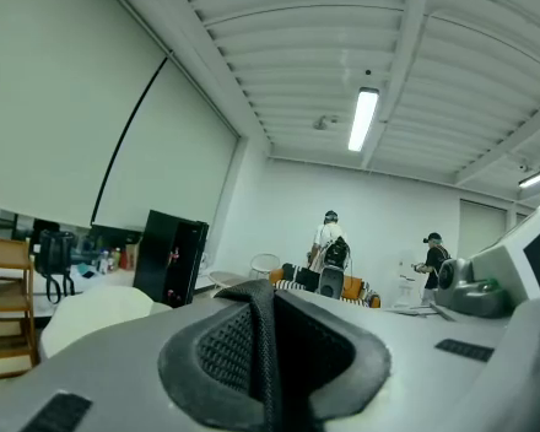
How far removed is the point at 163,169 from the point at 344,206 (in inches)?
117.84

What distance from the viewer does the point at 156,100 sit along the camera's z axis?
1416 mm

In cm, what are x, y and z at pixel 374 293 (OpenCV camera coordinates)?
(155.5, 119.0, 248.9)

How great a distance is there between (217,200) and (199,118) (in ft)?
4.119

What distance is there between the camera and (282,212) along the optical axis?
360.2 centimetres

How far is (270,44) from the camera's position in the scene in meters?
1.419

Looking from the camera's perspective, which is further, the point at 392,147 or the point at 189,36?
the point at 392,147

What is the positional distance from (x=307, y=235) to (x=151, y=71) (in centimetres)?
330.2

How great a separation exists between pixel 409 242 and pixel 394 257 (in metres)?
0.392

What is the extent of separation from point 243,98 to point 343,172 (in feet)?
7.522

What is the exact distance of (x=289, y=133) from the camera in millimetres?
3094

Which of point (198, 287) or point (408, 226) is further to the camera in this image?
point (408, 226)

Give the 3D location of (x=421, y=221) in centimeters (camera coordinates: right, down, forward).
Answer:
(282.4, 15.9, 291.9)

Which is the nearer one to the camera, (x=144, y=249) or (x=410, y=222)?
(x=144, y=249)

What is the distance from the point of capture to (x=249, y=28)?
1255mm

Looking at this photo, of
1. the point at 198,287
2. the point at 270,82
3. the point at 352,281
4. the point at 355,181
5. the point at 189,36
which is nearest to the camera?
the point at 189,36

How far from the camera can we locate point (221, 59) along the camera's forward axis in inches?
65.71

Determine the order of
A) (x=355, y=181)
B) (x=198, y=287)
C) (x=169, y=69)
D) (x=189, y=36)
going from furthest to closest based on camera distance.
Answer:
(x=355, y=181) > (x=198, y=287) > (x=169, y=69) > (x=189, y=36)

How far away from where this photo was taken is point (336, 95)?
191.2 centimetres

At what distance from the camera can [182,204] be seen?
83.63 inches

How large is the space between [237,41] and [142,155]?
1.518 meters

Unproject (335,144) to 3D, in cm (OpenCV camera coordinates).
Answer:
(118.0, -126.9, 305.0)

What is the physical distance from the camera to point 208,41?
54.89 inches
